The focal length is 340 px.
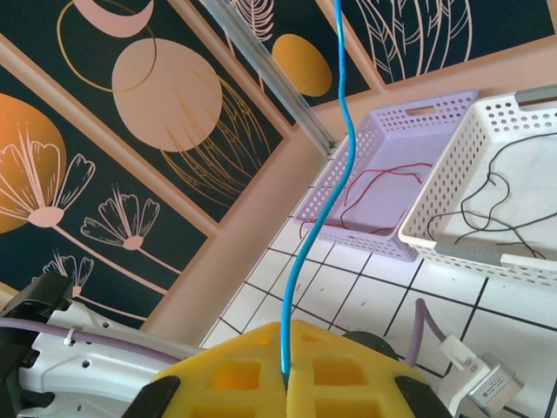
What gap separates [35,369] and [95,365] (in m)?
0.04

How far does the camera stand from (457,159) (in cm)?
55.6

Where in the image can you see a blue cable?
(351,144)

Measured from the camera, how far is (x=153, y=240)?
780 millimetres

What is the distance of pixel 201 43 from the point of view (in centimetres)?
81.9

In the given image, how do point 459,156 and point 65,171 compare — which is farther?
point 65,171

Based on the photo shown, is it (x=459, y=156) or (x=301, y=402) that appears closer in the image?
(x=301, y=402)

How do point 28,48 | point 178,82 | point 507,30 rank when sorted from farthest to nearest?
point 178,82
point 28,48
point 507,30

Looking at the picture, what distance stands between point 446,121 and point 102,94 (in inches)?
27.67

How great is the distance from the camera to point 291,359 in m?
0.07

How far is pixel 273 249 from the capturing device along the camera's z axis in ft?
2.74

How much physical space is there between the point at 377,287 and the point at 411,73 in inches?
17.47

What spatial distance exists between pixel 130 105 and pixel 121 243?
0.978ft

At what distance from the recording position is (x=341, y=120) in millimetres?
941

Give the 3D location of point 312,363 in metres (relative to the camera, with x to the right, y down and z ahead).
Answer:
(0.007, 0.030, 0.069)

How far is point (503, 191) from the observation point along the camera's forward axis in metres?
0.52

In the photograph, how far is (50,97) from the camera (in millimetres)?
656

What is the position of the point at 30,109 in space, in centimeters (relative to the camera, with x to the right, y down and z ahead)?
(-46.7, -19.5, 64.1)
